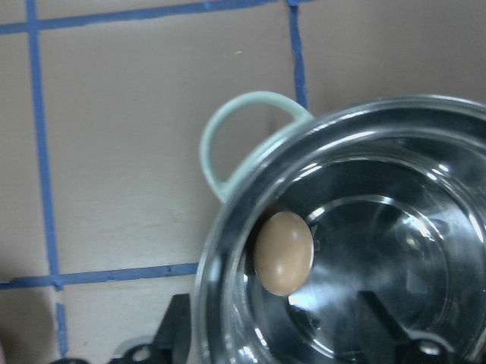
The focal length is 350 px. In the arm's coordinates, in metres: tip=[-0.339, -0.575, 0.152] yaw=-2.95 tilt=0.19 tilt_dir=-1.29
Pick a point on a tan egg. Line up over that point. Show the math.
Tan egg: pixel (284, 246)
Spot straight below the gripper: (266, 275)
Gap right in the image ≈ 0.013 m
Gap up in the image ≈ 0.019 m
Image right, in the arm's axes = (cos(yaw), sin(yaw)) = (cos(-2.95), sin(-2.95)) = (-0.982, -0.190)
Image up, in the arm's axes = (-sin(yaw), cos(yaw)) = (0.190, -0.982)
Move = gap right · image right + gap up · image up = 0.013 · (-0.982, -0.190) + 0.019 · (0.190, -0.982) = (-0.009, -0.021) m
Goal = tip + move = (-0.339, -0.575) + (-0.009, -0.021) = (-0.348, -0.596) m
Distance to move = √((-0.009)² + (-0.021)²) = 0.023 m
Lined up before the move (within 0.02 m)? 0.023 ≥ 0.02, so no
